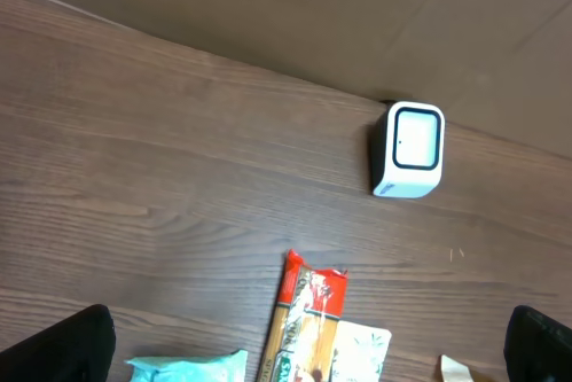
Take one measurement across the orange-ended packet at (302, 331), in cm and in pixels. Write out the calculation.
Physical size ≈ 7.8 cm
Endpoints: (272, 325), (334, 338)
Apparent size = √((334 - 272)² + (338 - 325)²) = 63 px
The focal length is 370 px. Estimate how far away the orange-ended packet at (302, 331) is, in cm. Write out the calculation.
Depth = focal length × physical size / apparent size = 370 × 7.8 / 63 = 45.8 cm
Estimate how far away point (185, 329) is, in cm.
44.7
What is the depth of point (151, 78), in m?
0.530
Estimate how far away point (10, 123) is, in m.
0.465
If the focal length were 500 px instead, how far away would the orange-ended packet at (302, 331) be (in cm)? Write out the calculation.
Depth = focal length × physical size / apparent size = 500 × 7.8 / 63 = 61.9 cm
